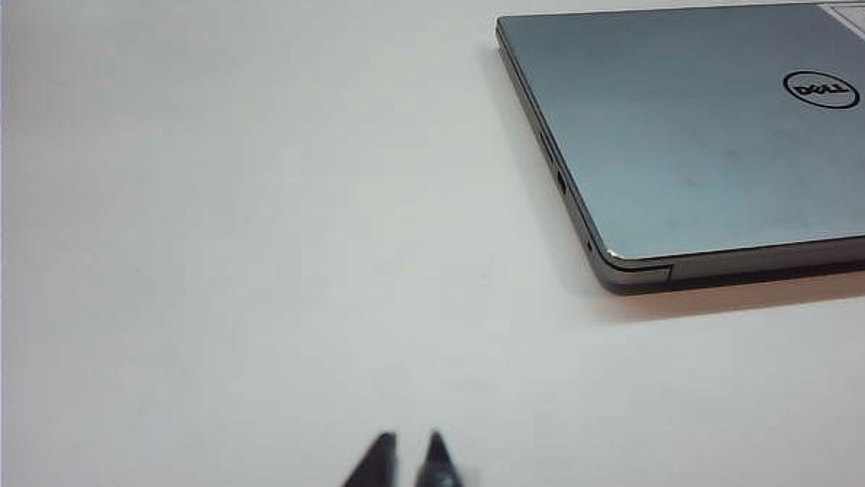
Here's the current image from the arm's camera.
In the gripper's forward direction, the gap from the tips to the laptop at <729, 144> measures 0.237 metres.
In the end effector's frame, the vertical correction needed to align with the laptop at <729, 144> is 0.058 metres down.
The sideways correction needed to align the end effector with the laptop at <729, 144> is 0.133 metres to the right.
